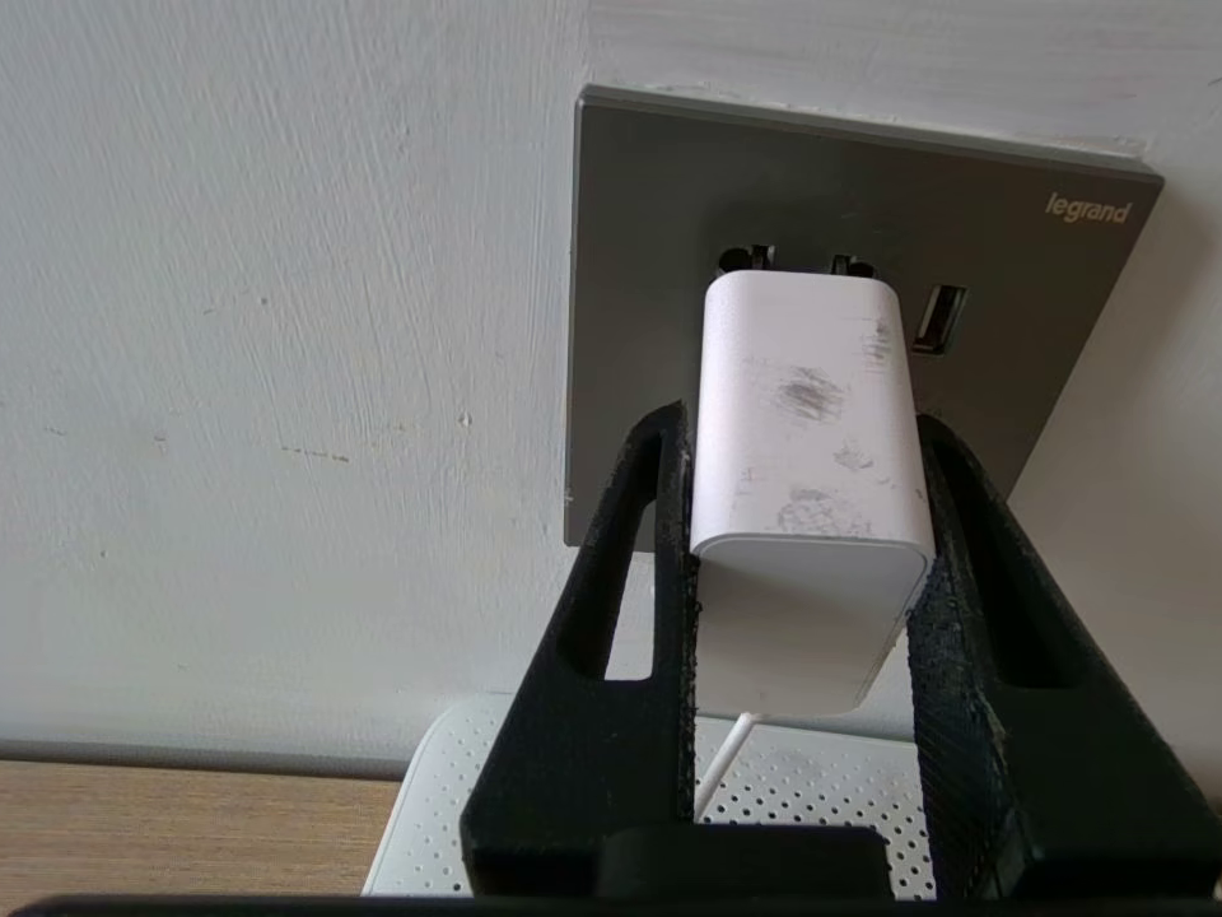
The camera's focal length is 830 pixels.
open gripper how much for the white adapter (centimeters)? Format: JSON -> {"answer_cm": 2.8}
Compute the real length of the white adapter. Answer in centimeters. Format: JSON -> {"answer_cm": 6.9}
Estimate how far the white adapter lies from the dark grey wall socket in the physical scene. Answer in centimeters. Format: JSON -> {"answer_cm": 4.3}
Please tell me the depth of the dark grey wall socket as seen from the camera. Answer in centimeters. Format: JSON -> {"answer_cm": 13.0}
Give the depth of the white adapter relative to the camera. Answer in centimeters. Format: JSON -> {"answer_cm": 10.5}
